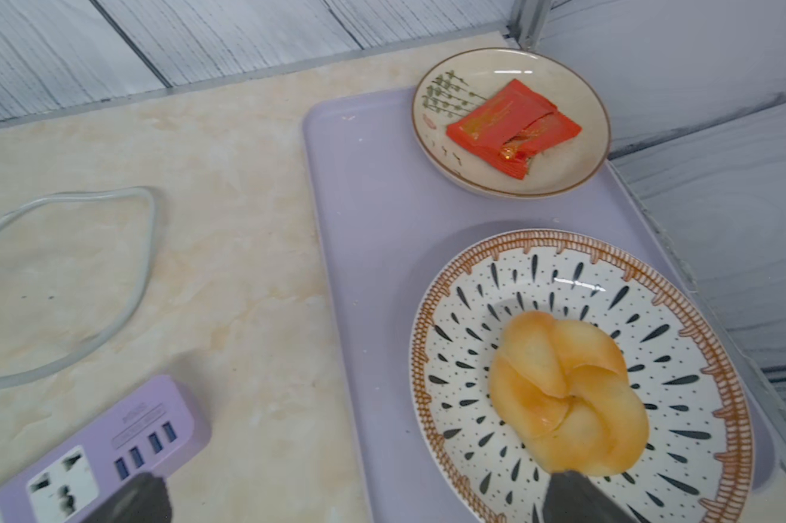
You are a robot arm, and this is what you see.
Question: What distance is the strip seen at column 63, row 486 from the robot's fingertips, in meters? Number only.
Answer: 0.234

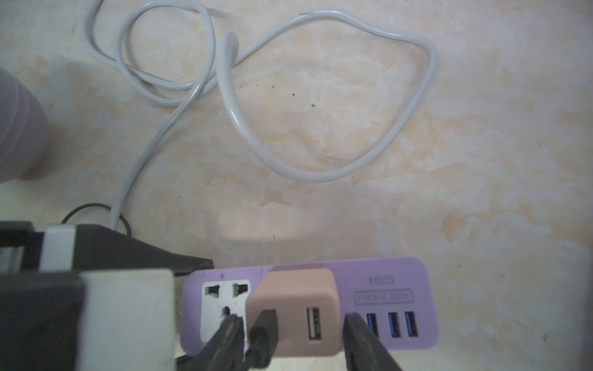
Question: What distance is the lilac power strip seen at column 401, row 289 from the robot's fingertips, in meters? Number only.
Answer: 0.064

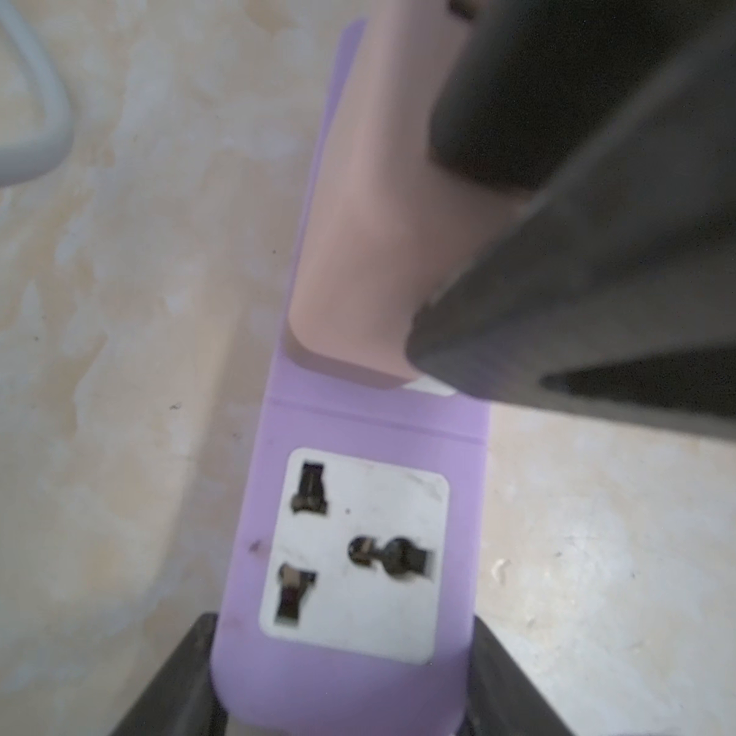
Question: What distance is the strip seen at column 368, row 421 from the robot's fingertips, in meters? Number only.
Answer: 0.047

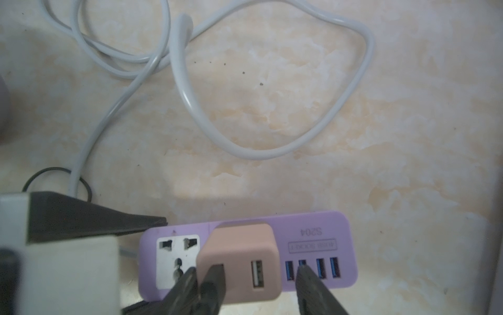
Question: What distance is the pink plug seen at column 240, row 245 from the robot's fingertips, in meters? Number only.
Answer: 0.021

